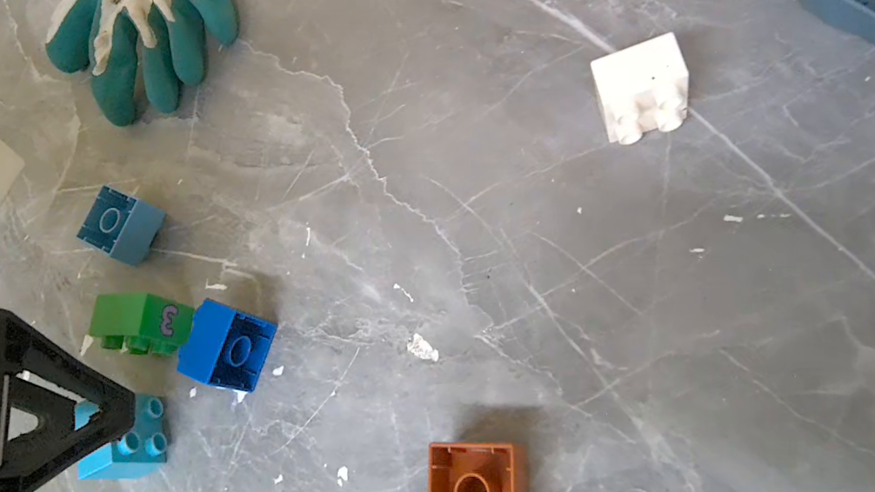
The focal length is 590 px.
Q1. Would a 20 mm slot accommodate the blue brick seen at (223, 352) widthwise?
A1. no

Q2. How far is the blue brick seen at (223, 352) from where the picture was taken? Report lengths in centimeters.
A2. 26.1 cm or so.

